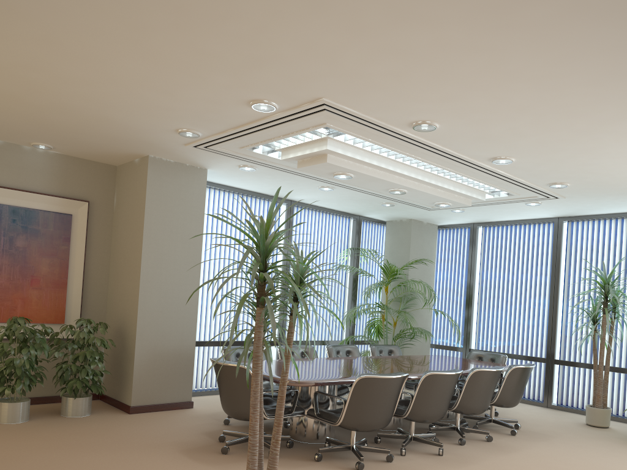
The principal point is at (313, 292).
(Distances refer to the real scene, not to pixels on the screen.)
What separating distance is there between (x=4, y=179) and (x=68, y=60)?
118 inches

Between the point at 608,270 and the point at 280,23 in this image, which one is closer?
the point at 280,23

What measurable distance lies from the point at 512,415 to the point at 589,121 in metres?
4.67

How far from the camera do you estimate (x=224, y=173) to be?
23.1 feet

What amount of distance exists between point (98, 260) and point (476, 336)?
6433mm

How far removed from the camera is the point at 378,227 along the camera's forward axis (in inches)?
403

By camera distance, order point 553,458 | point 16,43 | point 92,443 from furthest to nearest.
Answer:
1. point 553,458
2. point 92,443
3. point 16,43

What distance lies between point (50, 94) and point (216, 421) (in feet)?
12.2

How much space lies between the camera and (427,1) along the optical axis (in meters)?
2.78

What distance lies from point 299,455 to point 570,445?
3277 mm

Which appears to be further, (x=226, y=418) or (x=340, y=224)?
(x=340, y=224)

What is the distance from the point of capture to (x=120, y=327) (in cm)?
666

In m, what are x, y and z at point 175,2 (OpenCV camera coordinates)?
(-0.75, -1.58, 2.95)

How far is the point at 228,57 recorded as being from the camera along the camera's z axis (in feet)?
11.8

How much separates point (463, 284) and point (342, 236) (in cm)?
243

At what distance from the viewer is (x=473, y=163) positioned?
577cm

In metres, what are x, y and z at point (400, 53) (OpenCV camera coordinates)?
(0.54, -1.49, 3.37)

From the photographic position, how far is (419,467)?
4957mm

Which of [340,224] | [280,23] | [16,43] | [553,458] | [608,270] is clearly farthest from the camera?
[340,224]

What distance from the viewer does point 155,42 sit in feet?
11.3

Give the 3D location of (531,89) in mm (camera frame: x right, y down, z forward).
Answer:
(1526, -1422, 3774)

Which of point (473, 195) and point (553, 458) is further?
point (473, 195)

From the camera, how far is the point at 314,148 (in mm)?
5378
